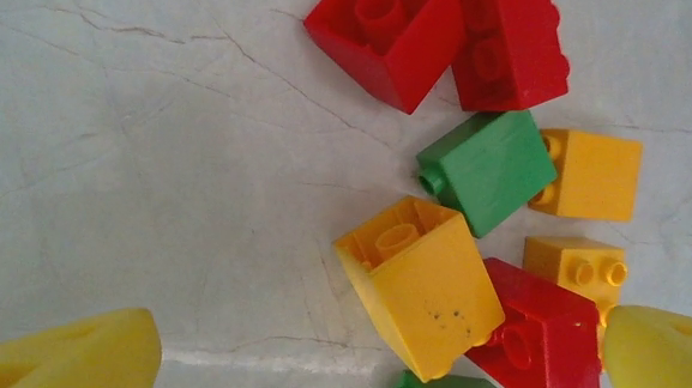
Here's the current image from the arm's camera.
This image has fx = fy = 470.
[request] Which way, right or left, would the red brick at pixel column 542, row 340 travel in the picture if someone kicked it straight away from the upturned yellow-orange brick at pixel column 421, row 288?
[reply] right
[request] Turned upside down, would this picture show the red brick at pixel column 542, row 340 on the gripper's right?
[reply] no
